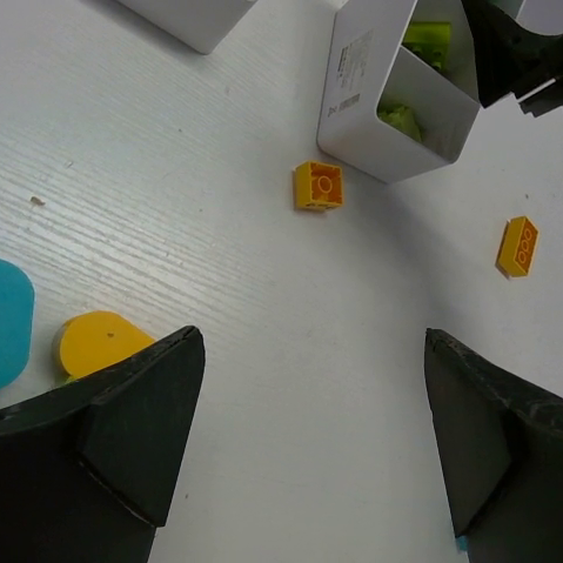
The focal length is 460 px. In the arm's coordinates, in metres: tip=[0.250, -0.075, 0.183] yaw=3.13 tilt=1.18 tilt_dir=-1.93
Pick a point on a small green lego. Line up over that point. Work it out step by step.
Small green lego: pixel (427, 38)
Where the gripper would land: (140, 350)
Gap right in the image: about 0.168 m
Gap up in the image: about 0.242 m
Image right, in the arm's axes = (cos(yaw), sin(yaw)) = (cos(3.13), sin(3.13)) = (-1.000, 0.012)
Image up, in the arm's axes = (-sin(yaw), cos(yaw)) = (-0.012, -1.000)
Move = gap right * image right + gap up * image up = 0.168 * (-1.000, 0.012) + 0.242 * (-0.012, -1.000) = (-0.171, -0.240) m
New position = tip + move = (0.250, -0.075) + (-0.171, -0.240) = (0.079, -0.315) m
Distance to move = sqrt((-0.171)^2 + (-0.240)^2) = 0.295 m
Lined up before moving (within 0.02 m)? 0.295 >= 0.02, so no
